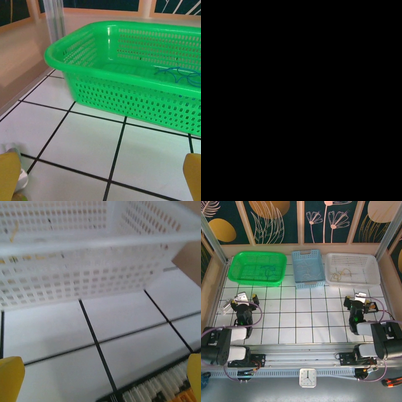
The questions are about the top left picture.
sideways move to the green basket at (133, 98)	Right 46mm
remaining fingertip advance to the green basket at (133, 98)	140mm
